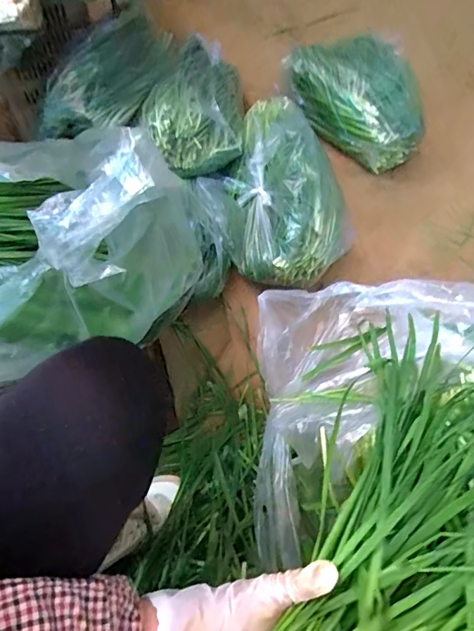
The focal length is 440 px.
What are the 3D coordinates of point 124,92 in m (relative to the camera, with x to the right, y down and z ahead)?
(-0.259, -0.512, 1.019)

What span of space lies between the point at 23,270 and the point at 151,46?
0.955 m

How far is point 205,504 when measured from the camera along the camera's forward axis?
0.690 m

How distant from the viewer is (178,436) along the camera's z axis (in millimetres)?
769

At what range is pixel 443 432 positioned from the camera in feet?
1.396

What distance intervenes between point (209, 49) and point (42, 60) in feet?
1.399

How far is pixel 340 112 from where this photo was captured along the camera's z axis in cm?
105.0

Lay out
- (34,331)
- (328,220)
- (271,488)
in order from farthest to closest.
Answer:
1. (328,220)
2. (271,488)
3. (34,331)

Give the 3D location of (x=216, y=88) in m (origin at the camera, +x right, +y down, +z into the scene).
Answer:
(-0.051, -0.557, 1.091)

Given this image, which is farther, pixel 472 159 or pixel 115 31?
pixel 472 159

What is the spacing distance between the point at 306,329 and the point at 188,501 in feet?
1.050

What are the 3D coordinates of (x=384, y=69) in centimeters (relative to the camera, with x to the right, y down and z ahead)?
(32.7, -54.5, 98.5)

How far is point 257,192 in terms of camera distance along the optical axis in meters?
0.925

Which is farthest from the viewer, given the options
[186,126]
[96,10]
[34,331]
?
[96,10]

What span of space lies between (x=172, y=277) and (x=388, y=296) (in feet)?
0.933

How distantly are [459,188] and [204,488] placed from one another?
3.129 ft

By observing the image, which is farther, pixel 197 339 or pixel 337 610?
pixel 197 339

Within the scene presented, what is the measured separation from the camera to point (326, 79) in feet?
3.524

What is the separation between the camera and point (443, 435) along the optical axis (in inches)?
16.71

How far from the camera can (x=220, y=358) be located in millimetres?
836

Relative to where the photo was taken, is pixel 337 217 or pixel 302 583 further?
pixel 337 217

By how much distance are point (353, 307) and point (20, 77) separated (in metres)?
1.095

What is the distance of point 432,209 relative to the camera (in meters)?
1.054
